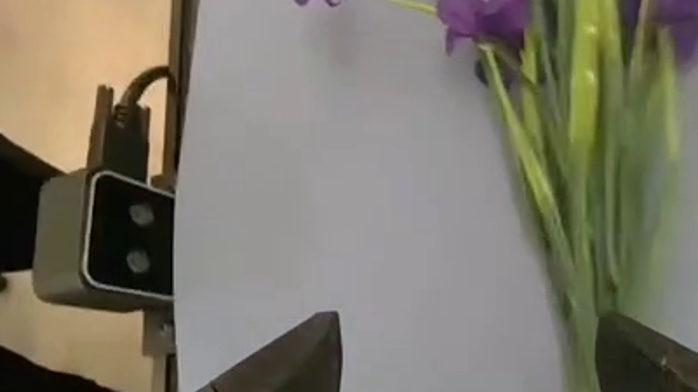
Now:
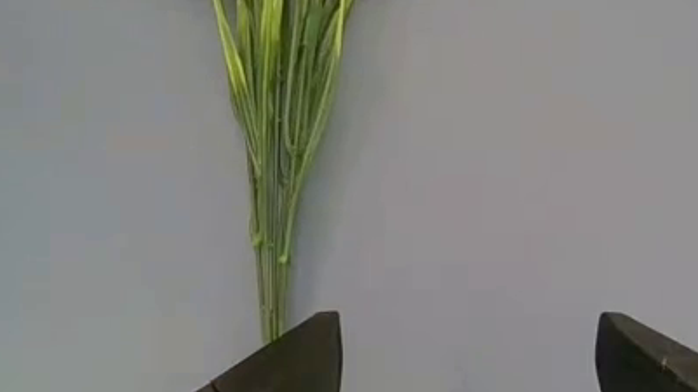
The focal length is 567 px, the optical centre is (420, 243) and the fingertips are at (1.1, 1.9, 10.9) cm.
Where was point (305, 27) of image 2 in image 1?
[624, 123]
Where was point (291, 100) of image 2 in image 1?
[615, 214]
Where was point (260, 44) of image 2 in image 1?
[569, 149]
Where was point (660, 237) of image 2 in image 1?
out of view
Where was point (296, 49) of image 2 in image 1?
[615, 152]
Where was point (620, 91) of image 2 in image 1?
out of view
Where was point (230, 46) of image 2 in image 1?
[530, 157]
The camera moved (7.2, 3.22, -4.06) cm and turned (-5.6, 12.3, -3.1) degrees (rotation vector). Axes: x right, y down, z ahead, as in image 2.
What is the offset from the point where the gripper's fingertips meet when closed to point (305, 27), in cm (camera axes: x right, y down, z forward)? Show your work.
Match in image 1: (624, 123)
Lens distortion: small
Without the rotation = (624, 123) rotated by (5.6, -12.3, 3.1) degrees = (505, 79)
Disparity in x = 505 - 305 = 200 px
Pixels from centre = 505 - 420 = 85 px
Depth = (focal length * move right - pixels from centre * move ahead) / disparity = (567 * 7.2 - 85 * (-4.06)) / 200 = (4082.4 - (-345.1)) / 200 = 4427.5 / 200 = 22.1 cm
Right of the camera = (x - centre x) * depth / focal length = (305 - 420) * 22.1 / 567 = -4.5 cm
Down from the camera = (y - centre y) * depth / focal length = (27 - 243) * 22.1 / 567 = -8.4 cm
Offset = (right, down, depth) - fingertips = (-4.5, -8.4, 22.1) - (1.1, 1.9, 10.9) = (-5.6, -10.3, 11.2) cm
Between the fingers? no
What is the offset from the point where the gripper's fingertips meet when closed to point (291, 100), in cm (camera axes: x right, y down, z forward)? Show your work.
Match in image 1: (615, 214)
Lens distortion: small
Without the rotation = (615, 214) rotated by (5.6, -12.3, 3.1) degrees = (490, 168)
Disparity in x = 490 - 291 = 199 px
Pixels from centre = 490 - 420 = 70 px
Depth = (focal length * move right - pixels from centre * move ahead) / disparity = (567 * 7.2 - 70 * (-4.06)) / 199 = (4082.4 - (-284.2)) / 199 = 4366.6 / 199 = 21.9 cm
Right of the camera = (x - centre x) * depth / focal length = (291 - 420) * 21.9 / 567 = -5.0 cm
Down from the camera = (y - centre y) * depth / focal length = (100 - 243) * 21.9 / 567 = -5.5 cm
Offset = (right, down, depth) - fingertips = (-5.0, -5.5, 21.9) - (1.1, 1.9, 10.9) = (-6.1, -7.4, 11.0) cm
Between the fingers? no
